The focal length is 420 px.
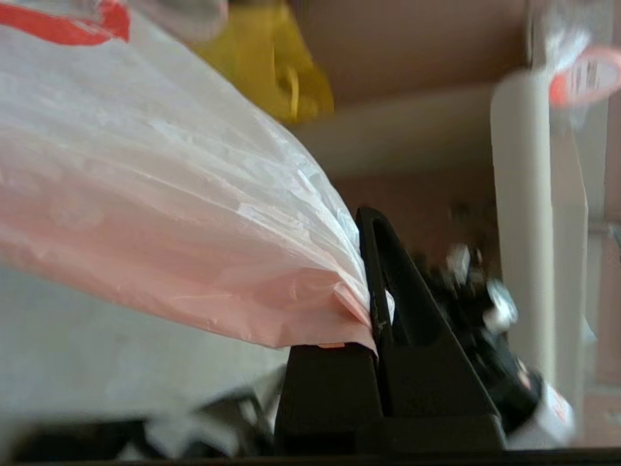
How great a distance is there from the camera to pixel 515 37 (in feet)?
2.88

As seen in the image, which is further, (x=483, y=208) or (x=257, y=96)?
(x=483, y=208)

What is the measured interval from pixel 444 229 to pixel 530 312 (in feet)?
1.58

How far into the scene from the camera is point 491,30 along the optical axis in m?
0.89

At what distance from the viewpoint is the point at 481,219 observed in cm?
112.7

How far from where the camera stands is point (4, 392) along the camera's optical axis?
0.68m

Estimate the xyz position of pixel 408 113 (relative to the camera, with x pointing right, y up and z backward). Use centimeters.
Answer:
(19.1, 23.3, -82.1)

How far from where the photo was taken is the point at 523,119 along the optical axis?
593 millimetres

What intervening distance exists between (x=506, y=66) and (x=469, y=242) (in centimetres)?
46.2

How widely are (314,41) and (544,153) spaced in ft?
1.99

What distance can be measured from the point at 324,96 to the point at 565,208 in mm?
551

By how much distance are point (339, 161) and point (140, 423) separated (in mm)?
600

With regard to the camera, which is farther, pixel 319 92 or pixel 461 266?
pixel 319 92

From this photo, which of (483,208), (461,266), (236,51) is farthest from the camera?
(483,208)

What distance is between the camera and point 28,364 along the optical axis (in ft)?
2.25

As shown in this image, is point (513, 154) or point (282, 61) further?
point (282, 61)

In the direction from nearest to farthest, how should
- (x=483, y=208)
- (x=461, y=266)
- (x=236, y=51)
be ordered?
(x=461, y=266)
(x=236, y=51)
(x=483, y=208)

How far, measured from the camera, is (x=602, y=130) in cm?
104.2

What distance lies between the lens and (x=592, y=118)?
1.04 meters

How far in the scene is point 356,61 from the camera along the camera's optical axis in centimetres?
100.4

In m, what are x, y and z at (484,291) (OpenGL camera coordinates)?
(0.241, -0.082, -0.578)

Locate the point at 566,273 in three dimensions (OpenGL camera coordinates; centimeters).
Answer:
(50.4, -8.0, -81.4)

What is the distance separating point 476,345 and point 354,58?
2.353ft
